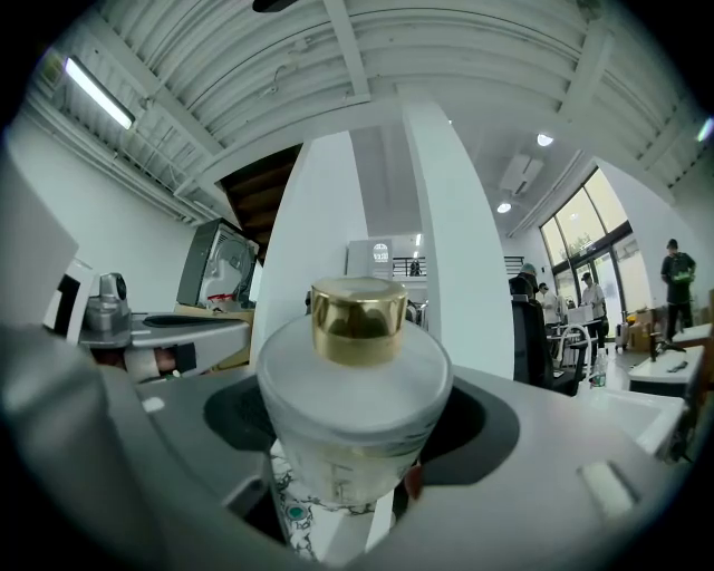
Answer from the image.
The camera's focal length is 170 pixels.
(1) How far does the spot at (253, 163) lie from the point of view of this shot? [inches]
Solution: Approximately 60.9 in.
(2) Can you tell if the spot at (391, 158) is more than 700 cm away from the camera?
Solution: No.
